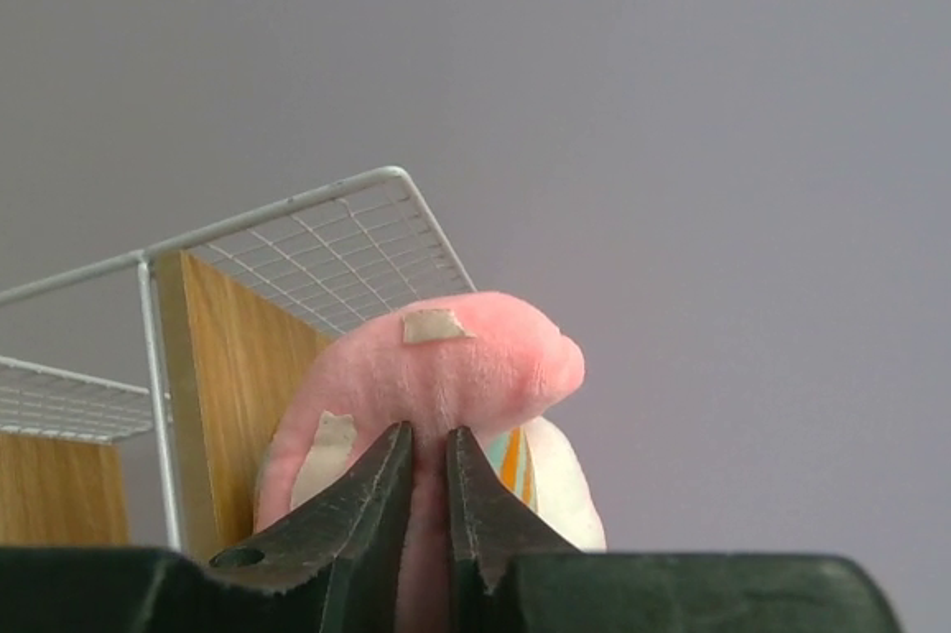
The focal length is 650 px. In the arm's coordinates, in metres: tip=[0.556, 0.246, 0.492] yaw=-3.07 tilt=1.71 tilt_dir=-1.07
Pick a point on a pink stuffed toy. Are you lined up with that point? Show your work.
Pink stuffed toy: at (476, 360)
Going straight down, the gripper lands at: (427, 438)
Gap right in the image ≈ -0.013 m, after correcting for the viewing angle (in raw pixels, the point is right of the landing spot)
Gap up in the image ≈ 0.005 m
Image right, in the arm's axes = (cos(yaw), sin(yaw)) = (cos(-3.07), sin(-3.07)) = (-0.997, -0.072)
Image up, in the arm's axes = (-sin(yaw), cos(yaw)) = (0.072, -0.997)
Move = gap right × image right + gap up × image up = -0.013 × (-0.997, -0.072) + 0.005 × (0.072, -0.997) = (0.013, -0.004) m
New position = tip + move = (0.556, 0.246) + (0.013, -0.004) = (0.569, 0.242) m
Length of the move = √(0.013² + (-0.004)²) = 0.014 m
Lined up (within 0.02 m)? 0.014 < 0.02, so yes
